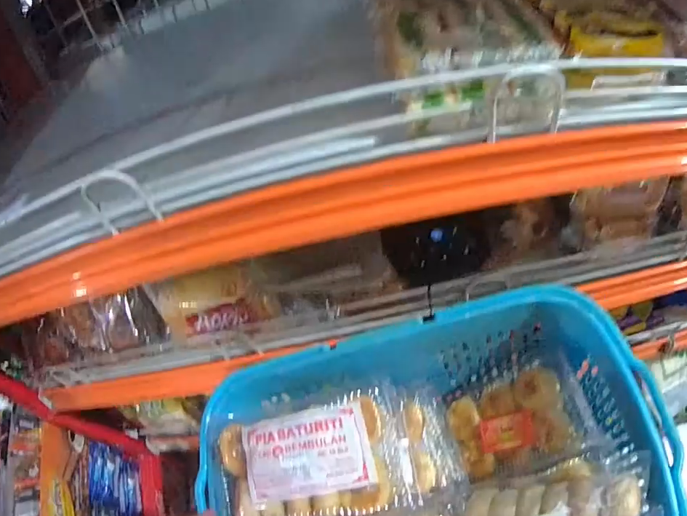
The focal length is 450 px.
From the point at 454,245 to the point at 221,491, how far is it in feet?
0.990

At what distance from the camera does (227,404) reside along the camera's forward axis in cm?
39.5

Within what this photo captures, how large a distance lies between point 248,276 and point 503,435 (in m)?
0.282

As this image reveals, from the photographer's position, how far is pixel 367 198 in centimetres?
24.8

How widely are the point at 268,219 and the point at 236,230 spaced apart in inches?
0.82

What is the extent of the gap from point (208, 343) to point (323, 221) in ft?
0.705

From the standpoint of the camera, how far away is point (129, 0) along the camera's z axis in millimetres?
541

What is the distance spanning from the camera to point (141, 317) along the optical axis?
0.417m

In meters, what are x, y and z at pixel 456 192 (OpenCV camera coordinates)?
(0.063, -0.037, 0.247)

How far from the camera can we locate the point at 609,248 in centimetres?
34.9

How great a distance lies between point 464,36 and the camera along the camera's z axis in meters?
0.208

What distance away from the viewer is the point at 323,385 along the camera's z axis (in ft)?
1.370

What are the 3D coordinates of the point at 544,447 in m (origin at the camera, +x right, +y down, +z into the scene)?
(0.183, 0.182, 0.365)

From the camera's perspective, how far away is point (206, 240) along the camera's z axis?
260 millimetres

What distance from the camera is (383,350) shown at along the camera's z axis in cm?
39.3

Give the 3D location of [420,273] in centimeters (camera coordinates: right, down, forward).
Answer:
(6.4, 1.3, 37.1)
